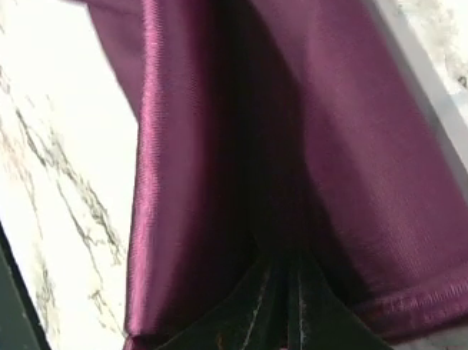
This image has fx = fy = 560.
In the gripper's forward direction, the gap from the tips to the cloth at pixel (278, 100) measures 1 in.
